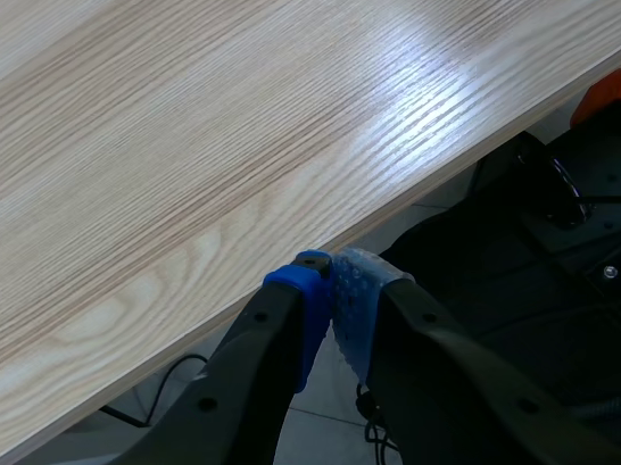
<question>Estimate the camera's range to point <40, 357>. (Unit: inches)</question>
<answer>7.6 in</answer>
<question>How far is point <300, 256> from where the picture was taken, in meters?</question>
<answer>0.122 m</answer>
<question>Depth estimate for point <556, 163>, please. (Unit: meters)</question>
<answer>0.375 m</answer>
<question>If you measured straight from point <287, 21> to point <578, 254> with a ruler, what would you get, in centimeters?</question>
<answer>28.9 cm</answer>
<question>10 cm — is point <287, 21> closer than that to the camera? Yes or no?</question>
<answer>no</answer>
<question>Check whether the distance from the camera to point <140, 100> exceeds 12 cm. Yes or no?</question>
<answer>yes</answer>
